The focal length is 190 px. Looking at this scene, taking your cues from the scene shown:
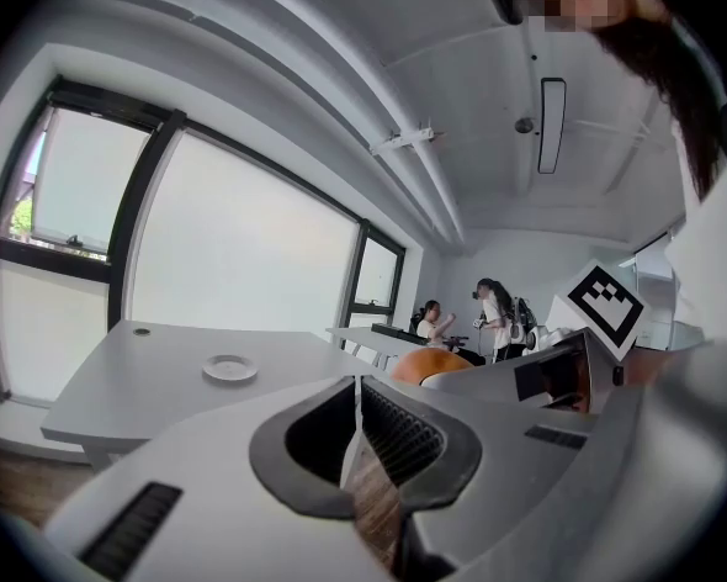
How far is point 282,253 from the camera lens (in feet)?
4.069

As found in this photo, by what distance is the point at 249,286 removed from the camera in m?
1.090

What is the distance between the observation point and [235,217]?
947 mm

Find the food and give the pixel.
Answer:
(433, 364)

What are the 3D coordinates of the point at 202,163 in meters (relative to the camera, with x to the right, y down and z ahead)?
(-0.907, -0.715, 0.712)

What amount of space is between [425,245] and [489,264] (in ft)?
3.902

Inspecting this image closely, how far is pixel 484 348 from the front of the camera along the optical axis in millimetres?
2472

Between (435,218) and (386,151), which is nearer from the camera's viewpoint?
(386,151)

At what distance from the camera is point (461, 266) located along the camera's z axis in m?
2.829

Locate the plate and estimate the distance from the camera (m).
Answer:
(228, 369), 0.418 m

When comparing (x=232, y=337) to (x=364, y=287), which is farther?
(x=364, y=287)

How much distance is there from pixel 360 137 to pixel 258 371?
1347mm

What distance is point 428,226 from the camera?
209.9 cm

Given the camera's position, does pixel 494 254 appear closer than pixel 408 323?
No

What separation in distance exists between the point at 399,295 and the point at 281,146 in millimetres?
2007

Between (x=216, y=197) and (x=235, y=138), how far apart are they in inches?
14.58

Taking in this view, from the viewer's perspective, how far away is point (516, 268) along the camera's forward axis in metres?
2.333

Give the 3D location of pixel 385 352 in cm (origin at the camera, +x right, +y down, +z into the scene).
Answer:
(12.2, 34.6, 102.4)

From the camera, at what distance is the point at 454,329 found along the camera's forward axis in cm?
277.7
